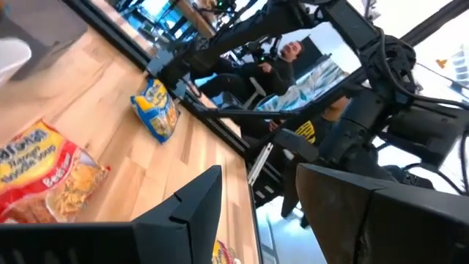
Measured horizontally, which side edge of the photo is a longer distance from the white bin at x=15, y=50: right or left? Right.
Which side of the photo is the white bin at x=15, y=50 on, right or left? Left.
